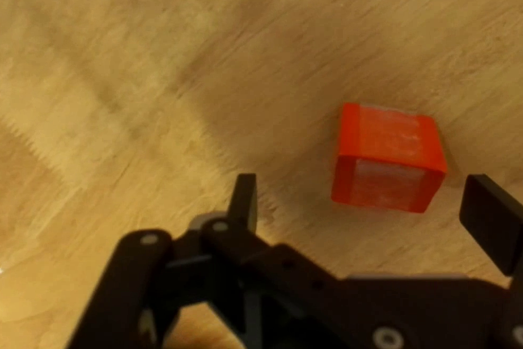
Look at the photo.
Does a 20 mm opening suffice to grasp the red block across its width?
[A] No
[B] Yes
A
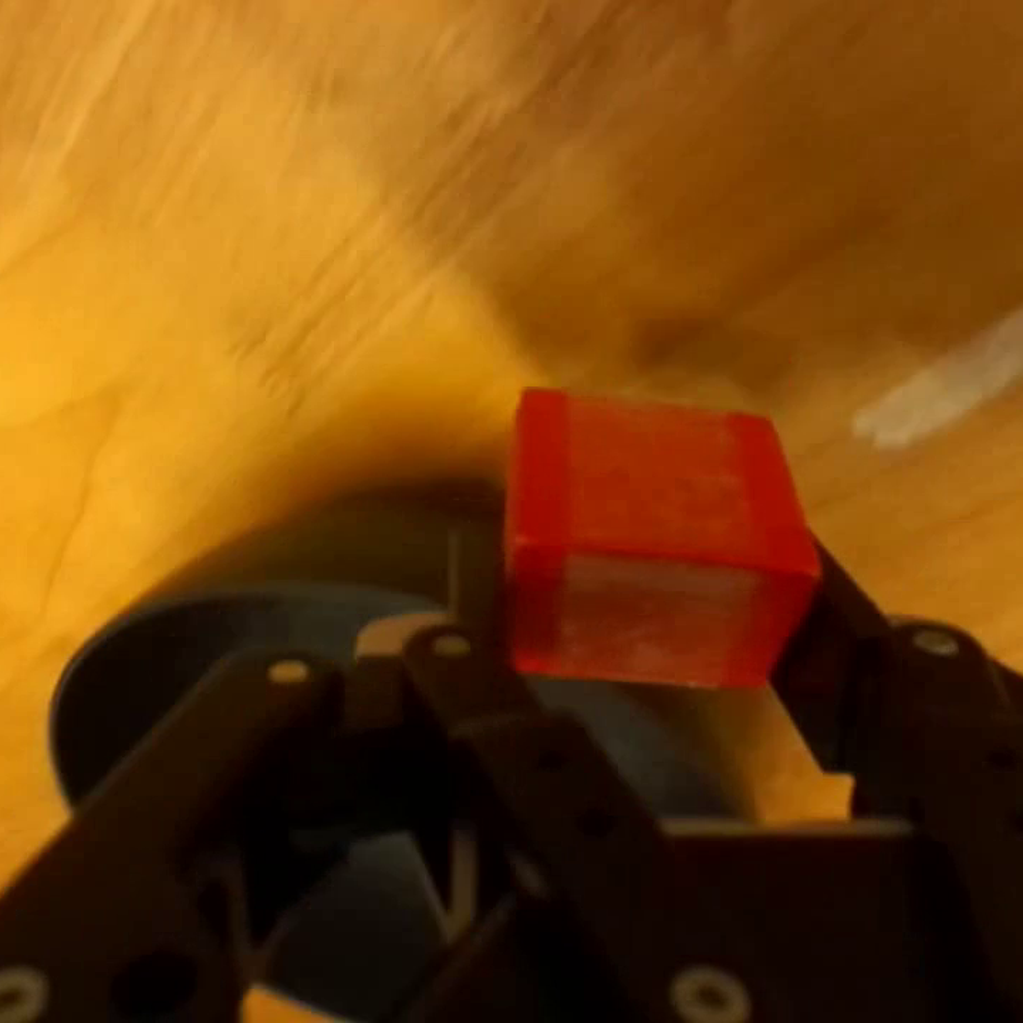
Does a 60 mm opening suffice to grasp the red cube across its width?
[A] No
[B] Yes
B
